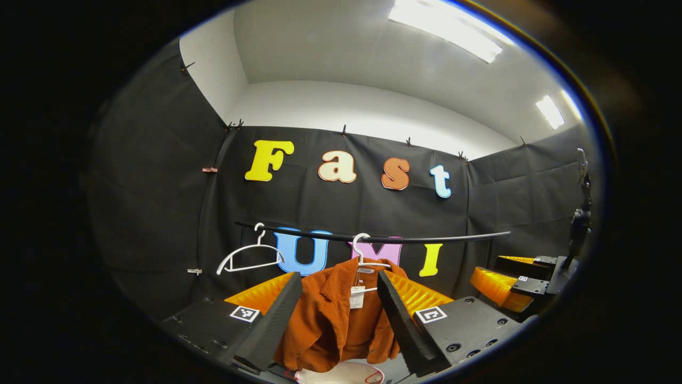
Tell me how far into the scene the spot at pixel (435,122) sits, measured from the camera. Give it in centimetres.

About 161.6 cm.

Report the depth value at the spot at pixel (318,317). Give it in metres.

About 0.303 m.

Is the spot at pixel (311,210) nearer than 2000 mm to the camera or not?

Yes.

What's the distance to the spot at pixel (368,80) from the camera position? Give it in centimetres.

About 170.5 cm.

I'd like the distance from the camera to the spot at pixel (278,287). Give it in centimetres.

About 11.6 cm.

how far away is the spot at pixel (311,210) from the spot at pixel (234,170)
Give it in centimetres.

About 58.2 cm.

